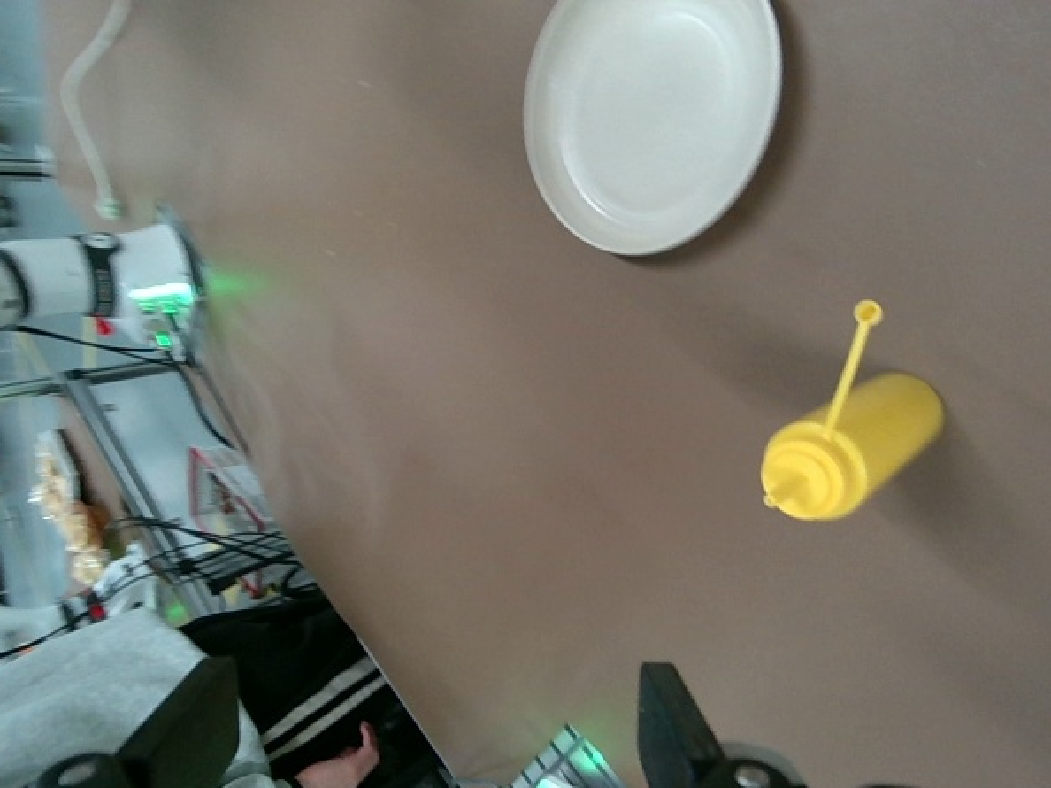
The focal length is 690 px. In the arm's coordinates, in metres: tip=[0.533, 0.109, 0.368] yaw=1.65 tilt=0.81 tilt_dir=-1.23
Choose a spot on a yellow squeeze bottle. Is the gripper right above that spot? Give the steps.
Yellow squeeze bottle: pixel (851, 448)
Where the gripper would land: (802, 454)
Gap right in the picture ≈ 0.017 m
Gap up in the picture ≈ 0.003 m
Picture right, in the arm's axes = (cos(yaw), sin(yaw)) = (cos(1.65), sin(1.65)) = (-0.079, 0.997)
Picture up, in the arm's axes = (-sin(yaw), cos(yaw)) = (-0.997, -0.079)
Move = gap right * picture right + gap up * picture up = 0.017 * (-0.079, 0.997) + 0.003 * (-0.997, -0.079) = (-0.004, 0.017) m
New position = tip + move = (0.533, 0.109) + (-0.004, 0.017) = (0.529, 0.126) m
Distance to move = sqrt((-0.004)^2 + 0.017^2) = 0.017 m
Lined up (within 0.02 m)? 0.017 < 0.02, so yes
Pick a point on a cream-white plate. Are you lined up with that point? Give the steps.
Cream-white plate: pixel (653, 115)
Where the gripper would land: (802, 454)
Gap right in the picture ≈ -0.179 m
Gap up in the picture ≈ 0.172 m
Picture right, in the arm's axes = (cos(yaw), sin(yaw)) = (cos(1.65), sin(1.65)) = (-0.079, 0.997)
Picture up, in the arm's axes = (-sin(yaw), cos(yaw)) = (-0.997, -0.079)
Move = gap right * picture right + gap up * picture up = -0.179 * (-0.079, 0.997) + 0.172 * (-0.997, -0.079) = (-0.157, -0.192) m
New position = tip + move = (0.533, 0.109) + (-0.157, -0.192) = (0.376, -0.083) m
Distance to move = sqrt((-0.157)^2 + (-0.192)^2) = 0.248 m
Lined up (within 0.02 m)? 0.248 >= 0.02, so no
